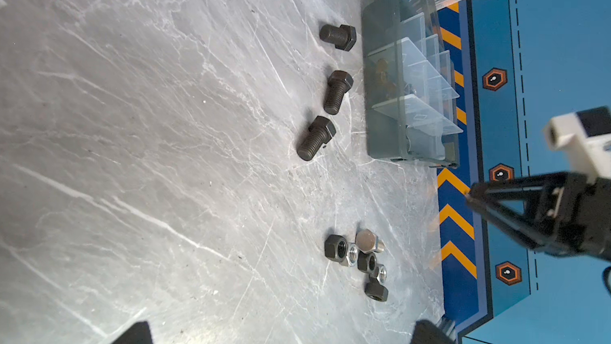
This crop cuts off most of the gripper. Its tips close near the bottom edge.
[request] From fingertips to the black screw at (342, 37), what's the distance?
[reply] around 0.290m
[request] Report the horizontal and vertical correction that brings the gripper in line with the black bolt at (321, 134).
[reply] right by 0.038m, up by 0.010m
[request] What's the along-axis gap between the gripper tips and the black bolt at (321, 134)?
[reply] around 0.185m
